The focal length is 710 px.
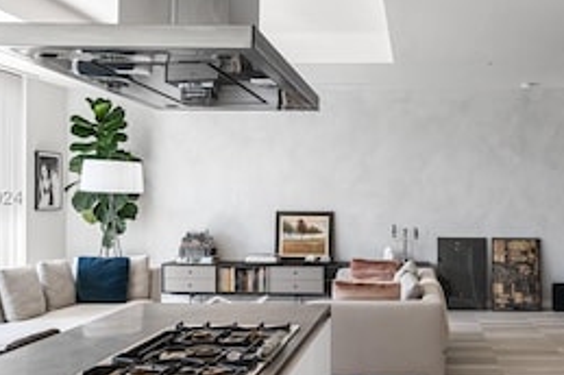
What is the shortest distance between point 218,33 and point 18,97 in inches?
271

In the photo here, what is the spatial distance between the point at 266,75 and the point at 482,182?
6465 millimetres

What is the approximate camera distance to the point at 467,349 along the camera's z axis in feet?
19.9

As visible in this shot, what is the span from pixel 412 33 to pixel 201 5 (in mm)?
3591

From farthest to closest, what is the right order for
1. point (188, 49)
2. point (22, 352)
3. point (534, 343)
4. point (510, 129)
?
point (510, 129), point (534, 343), point (22, 352), point (188, 49)

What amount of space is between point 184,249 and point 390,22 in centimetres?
441

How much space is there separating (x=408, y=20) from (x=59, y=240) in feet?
18.1

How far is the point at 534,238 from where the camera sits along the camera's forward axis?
7957 mm

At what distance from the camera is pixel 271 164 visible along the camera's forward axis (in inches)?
343

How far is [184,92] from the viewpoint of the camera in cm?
251

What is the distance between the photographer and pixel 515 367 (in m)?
5.38

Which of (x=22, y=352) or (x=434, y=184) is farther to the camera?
(x=434, y=184)

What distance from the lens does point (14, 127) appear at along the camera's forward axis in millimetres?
8208

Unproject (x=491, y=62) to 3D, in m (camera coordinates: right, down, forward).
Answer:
(1.95, -1.18, 6.37)

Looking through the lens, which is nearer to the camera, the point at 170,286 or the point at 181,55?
the point at 181,55

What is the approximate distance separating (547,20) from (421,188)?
3.69m

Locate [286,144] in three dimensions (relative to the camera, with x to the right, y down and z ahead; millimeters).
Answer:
(96, -508, 8659)

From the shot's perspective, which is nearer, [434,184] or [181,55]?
[181,55]

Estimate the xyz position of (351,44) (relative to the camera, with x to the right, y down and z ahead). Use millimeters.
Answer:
(726, -1443, 7182)

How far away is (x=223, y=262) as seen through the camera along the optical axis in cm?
851

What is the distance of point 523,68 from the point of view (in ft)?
21.8

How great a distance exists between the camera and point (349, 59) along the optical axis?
23.4ft

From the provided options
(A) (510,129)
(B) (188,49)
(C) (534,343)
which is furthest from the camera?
(A) (510,129)
